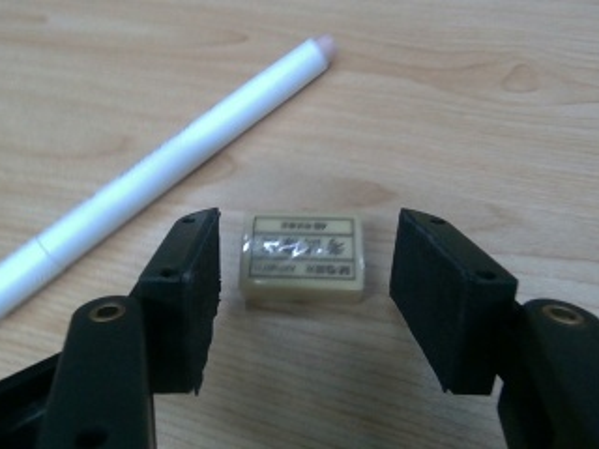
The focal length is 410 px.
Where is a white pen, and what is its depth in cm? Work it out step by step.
Location: (154, 173)
Endpoints: (134, 164), (158, 196)
Size in the image = sqrt((158 - 134)^2 + (196 - 164)^2) = 40 px
True size: about 1.2 cm
Distance = focal length * true size / size in the image = 410 * 1.2 / 40 = 12.3 cm
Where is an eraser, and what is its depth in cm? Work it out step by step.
Location: (302, 255)
Endpoints: (242, 257), (364, 257)
Size in the image = 364 - 242 = 122 px
True size: about 3.2 cm
Distance = focal length * true size / size in the image = 410 * 3.2 / 122 = 10.8 cm
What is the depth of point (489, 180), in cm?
12.6
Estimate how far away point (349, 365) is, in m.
0.104
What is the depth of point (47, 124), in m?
0.155
